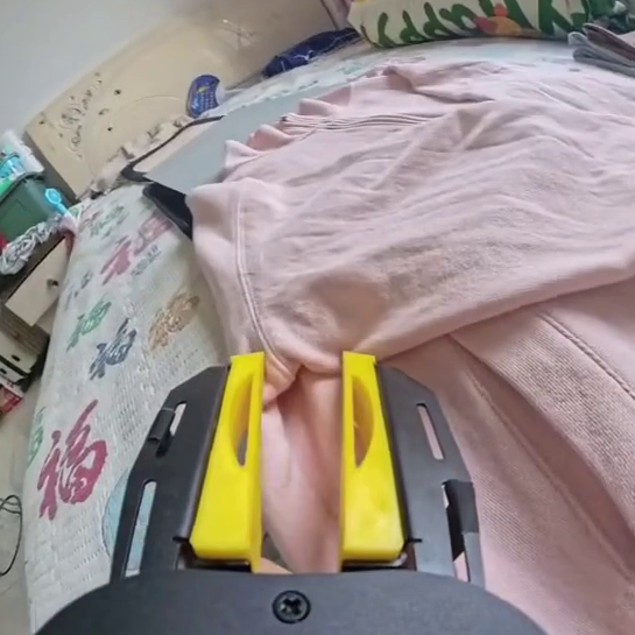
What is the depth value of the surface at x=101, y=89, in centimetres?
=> Around 171.5 cm.
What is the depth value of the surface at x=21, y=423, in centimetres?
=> Around 163.0 cm.
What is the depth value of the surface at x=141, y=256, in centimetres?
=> Around 55.1 cm.
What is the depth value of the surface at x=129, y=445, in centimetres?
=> Around 25.8 cm.
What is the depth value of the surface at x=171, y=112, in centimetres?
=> Around 200.5 cm.
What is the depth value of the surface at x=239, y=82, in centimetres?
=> Around 211.6 cm.
